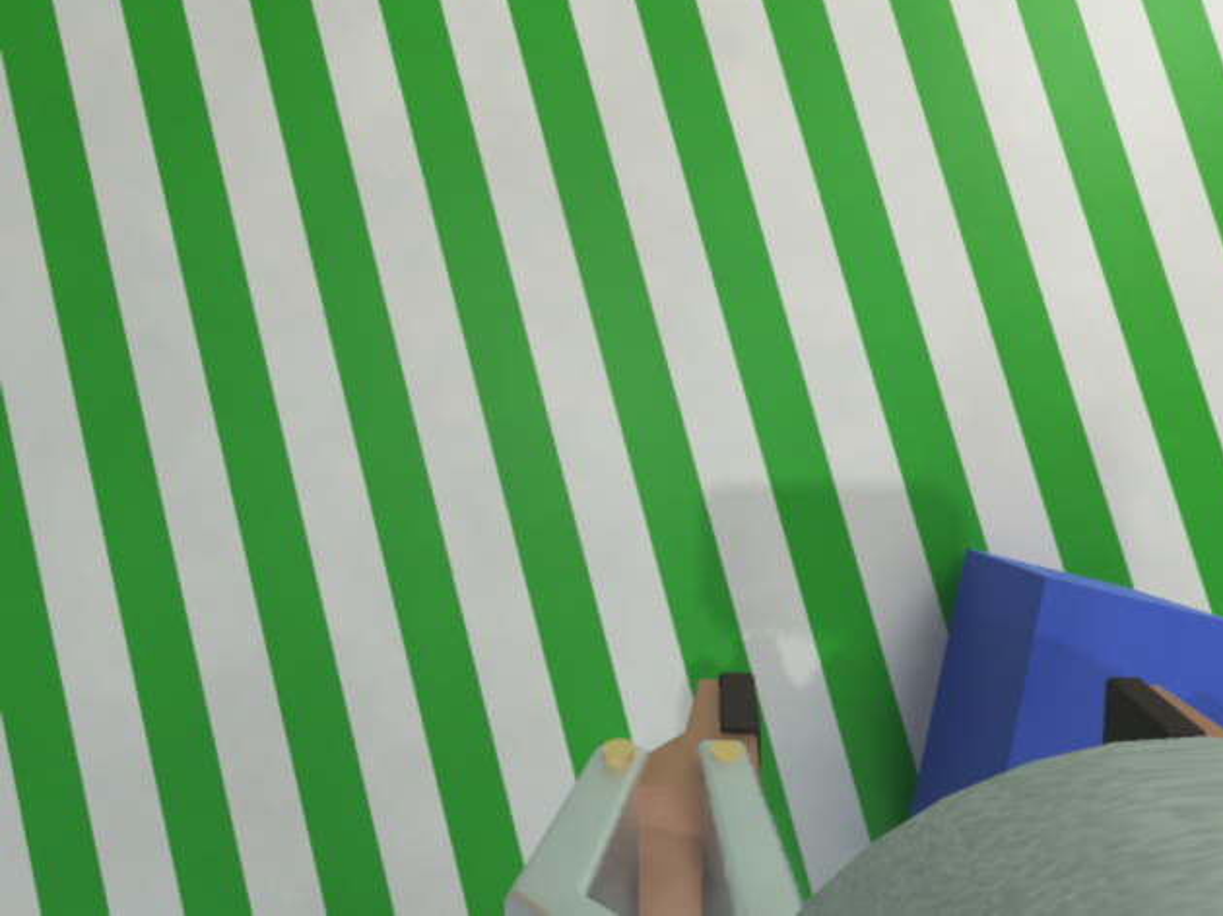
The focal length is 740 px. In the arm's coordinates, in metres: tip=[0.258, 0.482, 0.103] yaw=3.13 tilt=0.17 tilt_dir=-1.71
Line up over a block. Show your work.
Block: pixel (1058, 666)
Where the gripper would land: (850, 643)
Gap right in the picture ≈ 0.033 m
Gap up in the picture ≈ 0.007 m (as if seen from straight overhead; perspective puts the point's pixel below the landing spot)
Picture right, in the arm's axes = (cos(yaw), sin(yaw)) = (cos(3.13), sin(3.13)) = (-1.000, 0.012)
Picture up, in the arm's axes = (-sin(yaw), cos(yaw)) = (-0.012, -1.000)
Move = gap right * picture right + gap up * picture up = 0.033 * (-1.000, 0.012) + 0.007 * (-0.012, -1.000) = (-0.033, -0.007) m
New position = tip + move = (0.258, 0.482) + (-0.033, -0.007) = (0.225, 0.475) m
Length of the move = sqrt((-0.033)^2 + (-0.007)^2) = 0.034 m
Lined up to begin with (within 0.02 m)? 0.034 >= 0.02, so no
